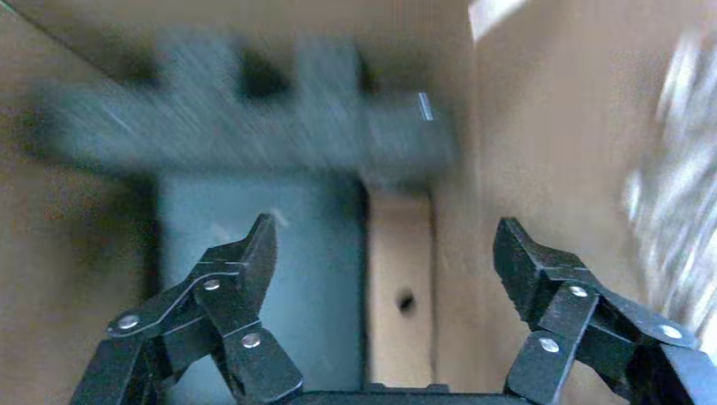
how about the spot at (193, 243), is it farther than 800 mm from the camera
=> no
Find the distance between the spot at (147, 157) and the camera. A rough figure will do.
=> 219 mm
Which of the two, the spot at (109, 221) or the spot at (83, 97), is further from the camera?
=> the spot at (109, 221)
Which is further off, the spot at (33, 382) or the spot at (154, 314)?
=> the spot at (33, 382)
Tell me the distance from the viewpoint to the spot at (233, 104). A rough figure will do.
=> 224 mm
